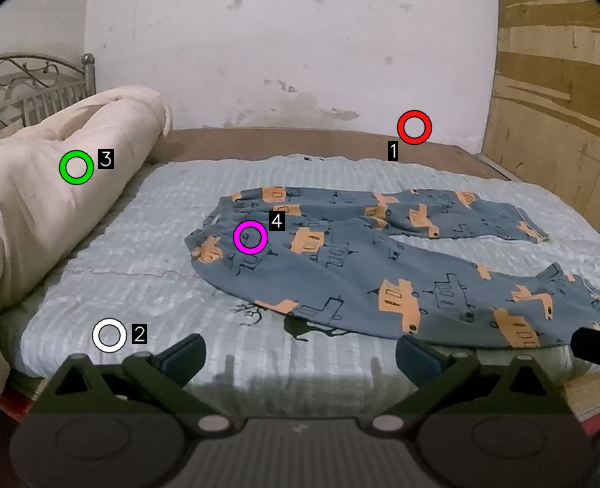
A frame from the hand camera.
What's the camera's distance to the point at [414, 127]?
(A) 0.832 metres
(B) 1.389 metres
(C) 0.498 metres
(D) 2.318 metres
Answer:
(B)
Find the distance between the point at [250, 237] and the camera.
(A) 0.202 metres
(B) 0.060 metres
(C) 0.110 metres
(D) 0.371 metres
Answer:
(D)
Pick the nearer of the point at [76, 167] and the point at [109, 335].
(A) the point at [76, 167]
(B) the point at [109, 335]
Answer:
(B)
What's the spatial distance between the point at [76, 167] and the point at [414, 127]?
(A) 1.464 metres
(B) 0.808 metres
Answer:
(A)
